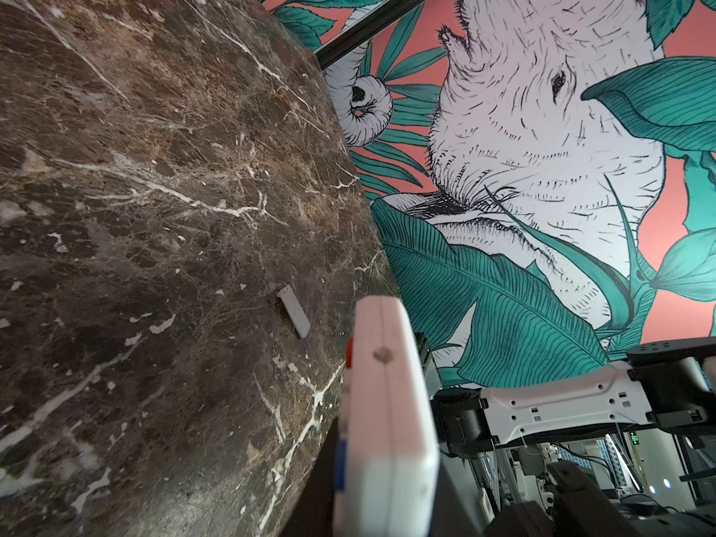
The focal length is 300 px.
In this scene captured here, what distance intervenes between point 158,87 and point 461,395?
0.520 meters

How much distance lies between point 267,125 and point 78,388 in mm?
368

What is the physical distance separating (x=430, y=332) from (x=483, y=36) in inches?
26.59

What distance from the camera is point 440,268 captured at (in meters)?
0.769

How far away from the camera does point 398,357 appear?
0.064m

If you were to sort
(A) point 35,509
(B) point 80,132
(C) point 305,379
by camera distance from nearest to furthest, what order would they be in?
(A) point 35,509
(B) point 80,132
(C) point 305,379

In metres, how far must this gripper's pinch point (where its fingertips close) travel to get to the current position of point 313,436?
0.277

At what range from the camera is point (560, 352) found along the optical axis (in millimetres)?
693

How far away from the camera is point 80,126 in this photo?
0.226 meters

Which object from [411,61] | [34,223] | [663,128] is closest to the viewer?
[34,223]

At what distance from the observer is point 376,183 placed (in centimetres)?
79.9

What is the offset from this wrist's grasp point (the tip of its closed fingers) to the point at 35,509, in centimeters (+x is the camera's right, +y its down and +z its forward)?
(-16.1, 6.1, 6.4)

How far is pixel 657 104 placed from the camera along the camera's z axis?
1.800 ft

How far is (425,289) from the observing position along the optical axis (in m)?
0.793

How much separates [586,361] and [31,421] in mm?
875

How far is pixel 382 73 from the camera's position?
748mm

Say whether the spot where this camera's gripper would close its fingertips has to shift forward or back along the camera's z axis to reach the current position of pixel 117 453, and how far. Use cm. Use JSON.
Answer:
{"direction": "forward", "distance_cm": 9.7}

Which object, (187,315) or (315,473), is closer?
(315,473)

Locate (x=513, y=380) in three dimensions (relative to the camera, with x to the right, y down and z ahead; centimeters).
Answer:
(39.4, 26.3, 74.6)

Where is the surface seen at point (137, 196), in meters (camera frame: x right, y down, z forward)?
(-0.173, -0.054, 0.247)

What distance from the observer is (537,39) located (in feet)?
2.010

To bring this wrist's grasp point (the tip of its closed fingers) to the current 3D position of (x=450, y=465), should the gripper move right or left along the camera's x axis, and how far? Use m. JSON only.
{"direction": "right", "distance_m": 0.018}

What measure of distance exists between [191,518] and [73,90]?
296 mm

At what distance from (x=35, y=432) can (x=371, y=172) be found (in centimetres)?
73.7

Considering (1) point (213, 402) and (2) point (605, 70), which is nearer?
(1) point (213, 402)

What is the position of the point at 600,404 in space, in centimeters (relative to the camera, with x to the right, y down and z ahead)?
(31.0, 16.2, 37.0)

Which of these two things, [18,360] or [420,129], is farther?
[420,129]
